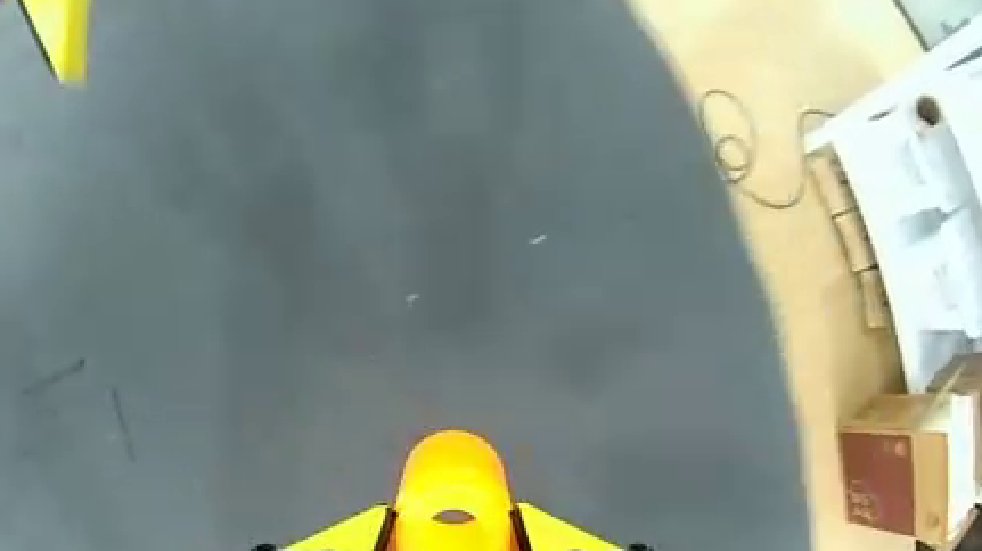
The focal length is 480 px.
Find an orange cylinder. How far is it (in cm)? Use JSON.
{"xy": [454, 499], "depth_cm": 10.4}
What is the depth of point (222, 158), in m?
0.20
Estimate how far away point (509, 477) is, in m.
0.21
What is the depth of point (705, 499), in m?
0.21
